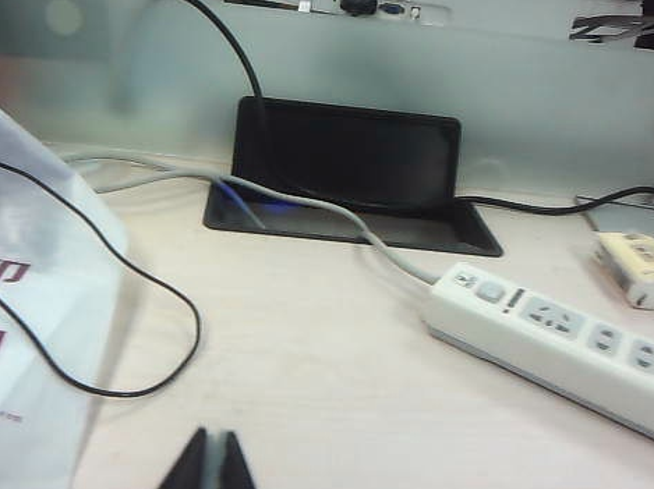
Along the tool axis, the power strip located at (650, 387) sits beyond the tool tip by 8 in.
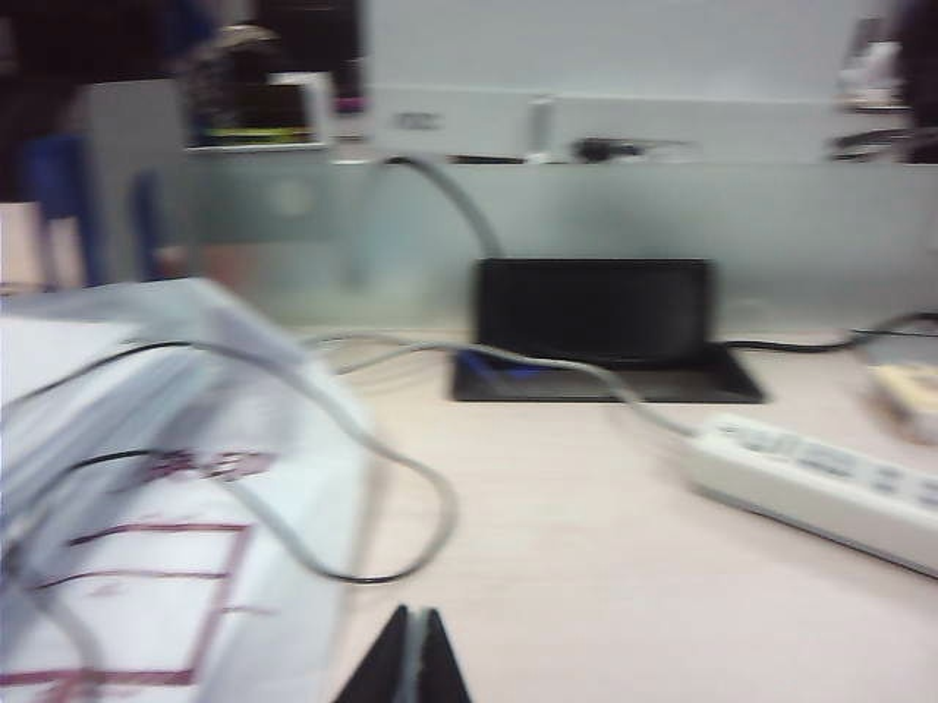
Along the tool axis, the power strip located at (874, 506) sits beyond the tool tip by 8 in.
